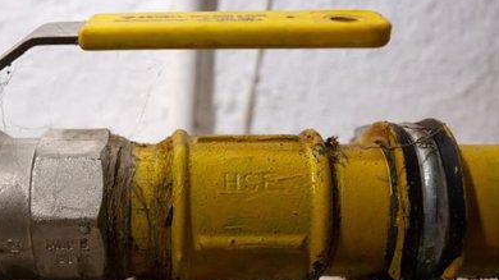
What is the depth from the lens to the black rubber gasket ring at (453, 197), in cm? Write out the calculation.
Edge pixels: (432, 118), (438, 278)
True size across the line of sight ≈ 6.8 cm
Size in pixels = √((438 - 432)² + (278 - 118)²) = 160 px
Focal length ≈ 740 px
Depth = focal length · true size / size in pixels = 740 · 6.8 / 160 = 31.4 cm
